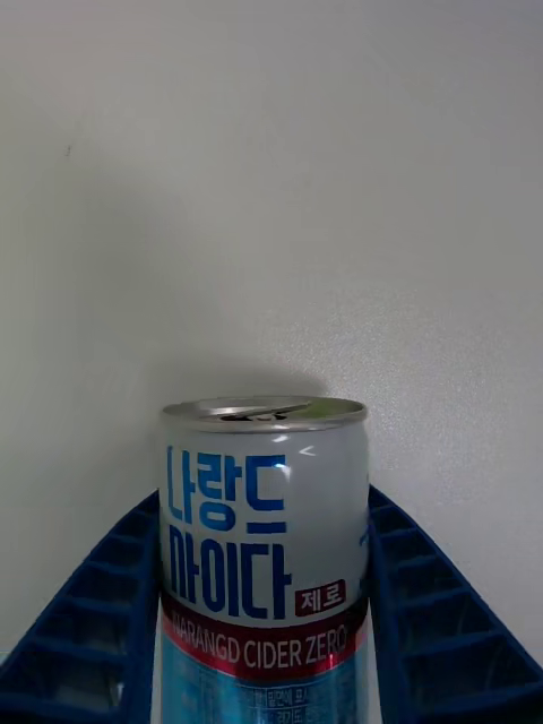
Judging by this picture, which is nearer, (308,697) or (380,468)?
(308,697)

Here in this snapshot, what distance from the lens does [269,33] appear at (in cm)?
13.4

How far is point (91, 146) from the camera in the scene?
0.136 m

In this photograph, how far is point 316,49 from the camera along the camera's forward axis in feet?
0.439

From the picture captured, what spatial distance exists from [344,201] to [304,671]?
0.121m

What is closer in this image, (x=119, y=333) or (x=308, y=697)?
(x=308, y=697)

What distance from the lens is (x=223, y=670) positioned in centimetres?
9.2

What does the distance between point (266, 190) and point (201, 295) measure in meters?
0.037

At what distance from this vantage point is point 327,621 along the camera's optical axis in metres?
0.092

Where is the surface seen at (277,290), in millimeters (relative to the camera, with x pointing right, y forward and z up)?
(2, 134, 22)

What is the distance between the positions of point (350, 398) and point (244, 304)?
42mm

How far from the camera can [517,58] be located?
131 millimetres

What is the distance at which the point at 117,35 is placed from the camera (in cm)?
13.6

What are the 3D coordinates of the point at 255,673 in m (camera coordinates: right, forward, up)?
(-0.003, 0.090, -0.063)

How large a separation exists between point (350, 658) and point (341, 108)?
147 mm

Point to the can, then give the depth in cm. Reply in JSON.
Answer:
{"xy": [267, 544], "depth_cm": 8.8}

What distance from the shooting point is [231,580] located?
90mm
